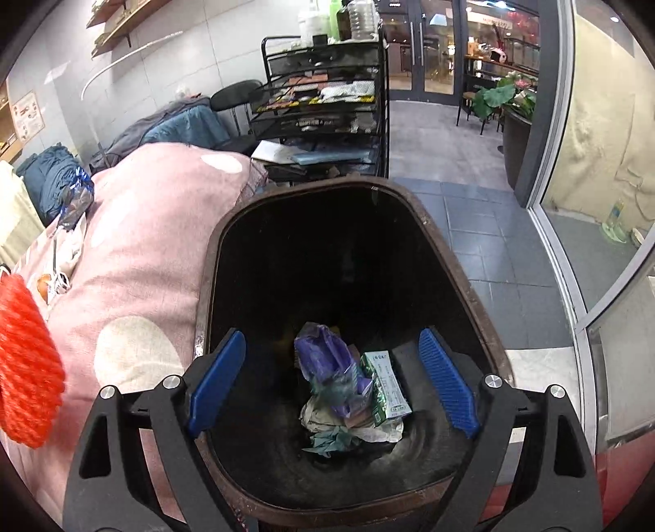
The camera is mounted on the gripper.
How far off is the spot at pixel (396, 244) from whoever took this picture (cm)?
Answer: The z-distance from the camera to the spot at pixel (396, 244) is 27.3 cm.
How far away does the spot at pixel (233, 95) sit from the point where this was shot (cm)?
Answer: The distance between the lens and the spot at pixel (233, 95) is 95.6 cm.
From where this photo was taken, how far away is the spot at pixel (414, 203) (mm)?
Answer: The spot at pixel (414, 203) sits 231 mm from the camera.
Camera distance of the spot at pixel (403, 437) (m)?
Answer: In camera coordinates, the spot at pixel (403, 437) has a depth of 0.312 m.
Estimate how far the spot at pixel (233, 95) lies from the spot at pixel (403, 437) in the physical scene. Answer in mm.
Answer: The real-world distance between the spot at pixel (403, 437) and the spot at pixel (233, 95) is approximately 1398 mm.
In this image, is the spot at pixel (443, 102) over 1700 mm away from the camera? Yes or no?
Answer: yes
